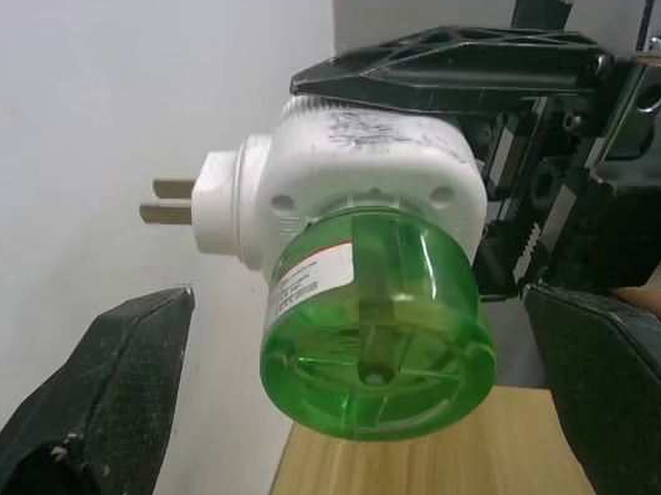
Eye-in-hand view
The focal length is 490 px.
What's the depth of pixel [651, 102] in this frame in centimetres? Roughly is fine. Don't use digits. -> Eleven centimetres.
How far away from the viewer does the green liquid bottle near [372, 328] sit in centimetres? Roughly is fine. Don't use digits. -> Eight centimetres.
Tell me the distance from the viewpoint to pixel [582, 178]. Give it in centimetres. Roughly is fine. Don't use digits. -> Eleven centimetres.
